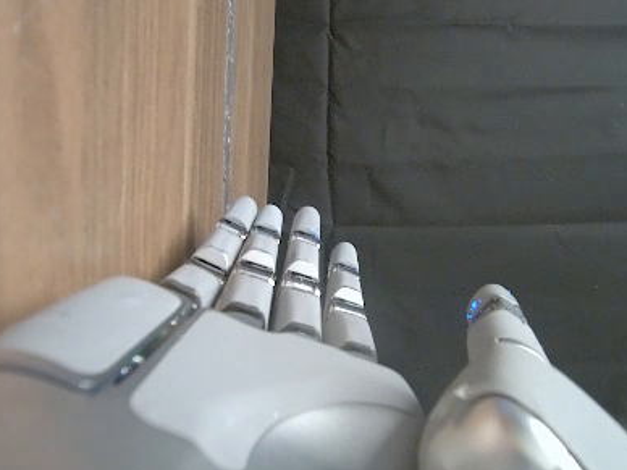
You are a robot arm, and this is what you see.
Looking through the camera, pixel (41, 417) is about 5.0 cm away.
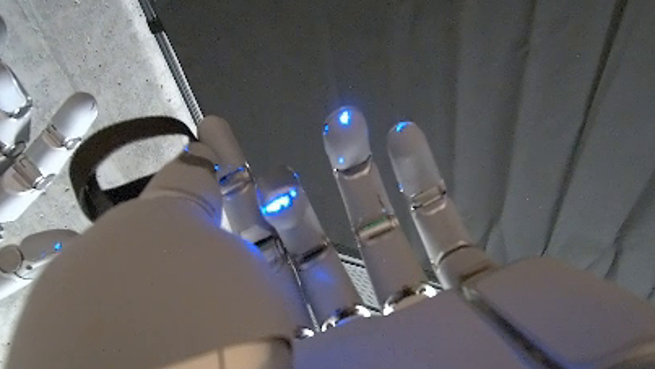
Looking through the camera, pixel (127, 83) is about 75.8 cm away.
